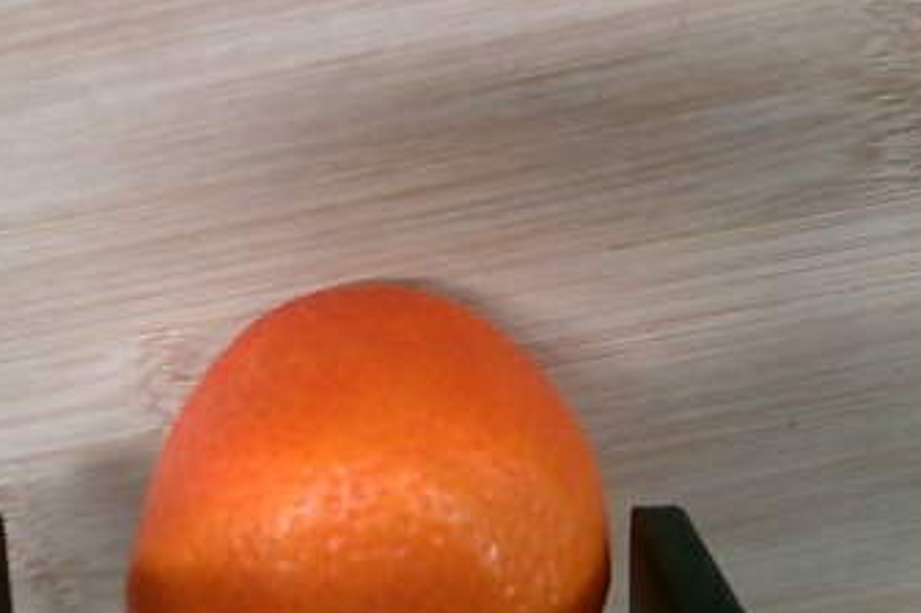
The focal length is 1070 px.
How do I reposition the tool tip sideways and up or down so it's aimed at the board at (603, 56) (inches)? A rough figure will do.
2 to the right, 3 up
